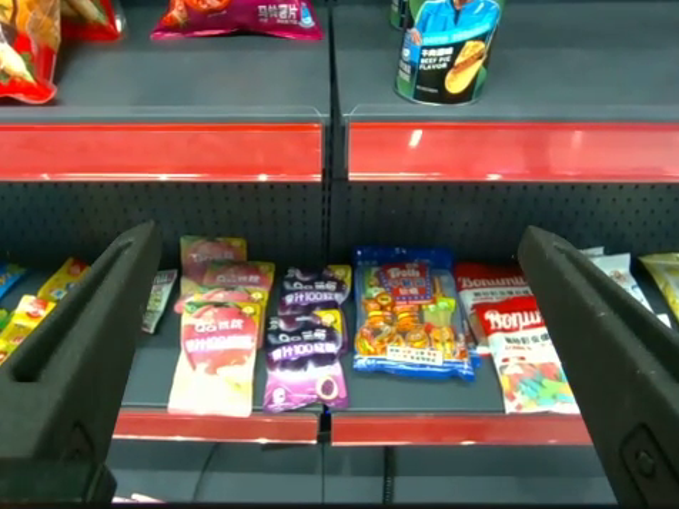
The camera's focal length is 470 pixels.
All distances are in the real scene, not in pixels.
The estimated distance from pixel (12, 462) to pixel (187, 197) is 68 centimeters.
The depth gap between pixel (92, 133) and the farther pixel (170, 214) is 41 centimeters.
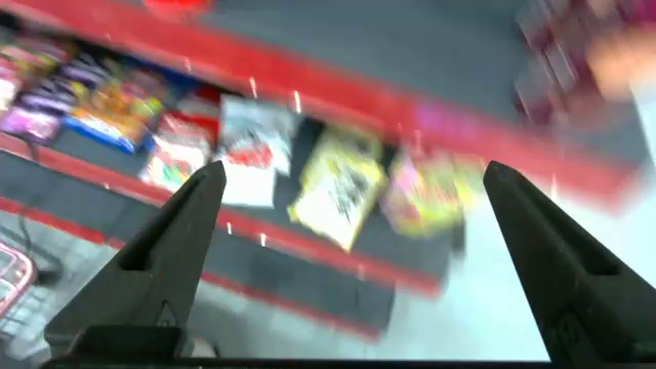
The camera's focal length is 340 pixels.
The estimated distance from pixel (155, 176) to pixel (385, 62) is 55 centimeters.
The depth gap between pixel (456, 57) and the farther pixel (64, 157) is 35 centimeters.
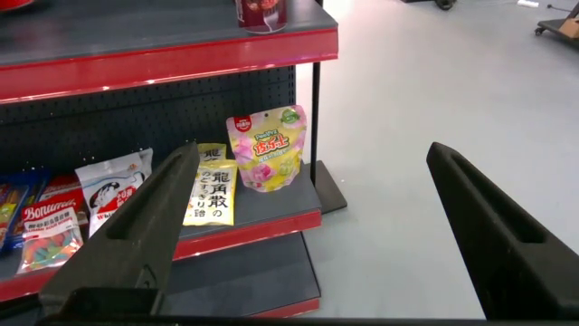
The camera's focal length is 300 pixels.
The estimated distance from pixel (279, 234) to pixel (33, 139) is 63 centimeters.
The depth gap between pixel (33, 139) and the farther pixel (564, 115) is 108 centimeters.
